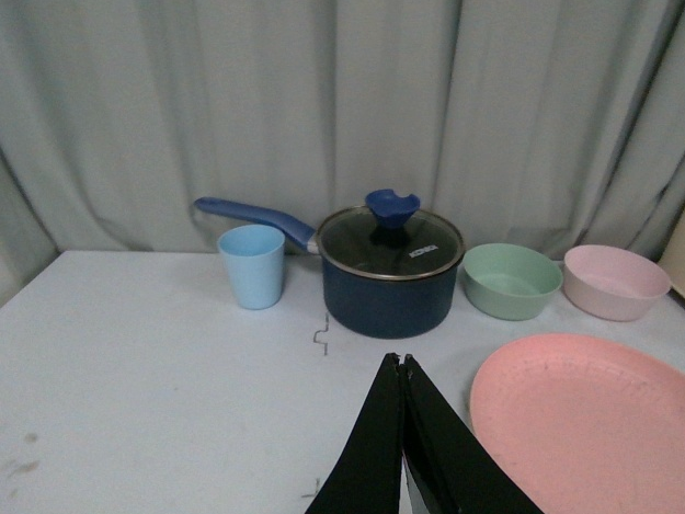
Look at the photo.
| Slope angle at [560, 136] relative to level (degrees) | 85° |
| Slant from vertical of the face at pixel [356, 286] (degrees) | 7° |
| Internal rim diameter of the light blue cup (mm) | 69 mm |
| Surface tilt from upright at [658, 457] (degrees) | 87° |
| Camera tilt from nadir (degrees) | 58° |
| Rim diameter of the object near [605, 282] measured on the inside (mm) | 114 mm |
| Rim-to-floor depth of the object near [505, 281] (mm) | 43 mm |
